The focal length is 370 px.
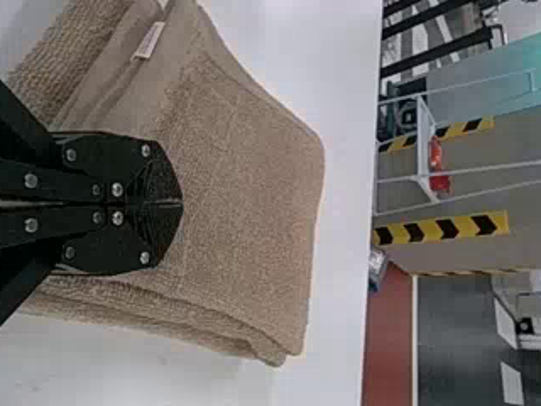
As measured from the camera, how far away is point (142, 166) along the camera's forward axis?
17.3 cm

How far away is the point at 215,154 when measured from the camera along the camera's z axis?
23.1 centimetres

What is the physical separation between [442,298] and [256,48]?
368.5cm

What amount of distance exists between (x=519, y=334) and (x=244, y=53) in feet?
29.971

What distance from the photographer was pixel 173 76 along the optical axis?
0.713ft

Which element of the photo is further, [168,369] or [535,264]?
[535,264]

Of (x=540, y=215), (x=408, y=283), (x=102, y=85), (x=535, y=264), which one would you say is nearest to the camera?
(x=102, y=85)

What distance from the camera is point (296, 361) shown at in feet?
1.031

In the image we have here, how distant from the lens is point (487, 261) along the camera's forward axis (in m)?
2.217

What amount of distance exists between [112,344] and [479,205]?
6.769ft

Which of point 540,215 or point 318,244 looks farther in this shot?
point 540,215

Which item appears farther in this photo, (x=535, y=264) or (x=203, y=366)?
(x=535, y=264)

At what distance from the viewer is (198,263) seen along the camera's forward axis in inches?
8.20

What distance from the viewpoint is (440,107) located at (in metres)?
2.297

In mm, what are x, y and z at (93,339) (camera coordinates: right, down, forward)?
(-90, 70, 196)

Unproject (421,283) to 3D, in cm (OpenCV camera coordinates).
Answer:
(130.5, 69.3, 305.4)

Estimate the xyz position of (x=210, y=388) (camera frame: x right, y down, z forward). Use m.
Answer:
(-0.039, 0.122, 0.246)

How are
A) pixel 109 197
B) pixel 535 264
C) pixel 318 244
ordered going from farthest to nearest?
pixel 535 264, pixel 318 244, pixel 109 197

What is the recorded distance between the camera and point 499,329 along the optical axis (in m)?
5.580

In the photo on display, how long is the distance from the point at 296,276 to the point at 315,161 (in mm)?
93

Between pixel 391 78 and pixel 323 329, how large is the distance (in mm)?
3038

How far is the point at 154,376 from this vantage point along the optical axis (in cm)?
21.9

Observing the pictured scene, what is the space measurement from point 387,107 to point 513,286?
5.025m
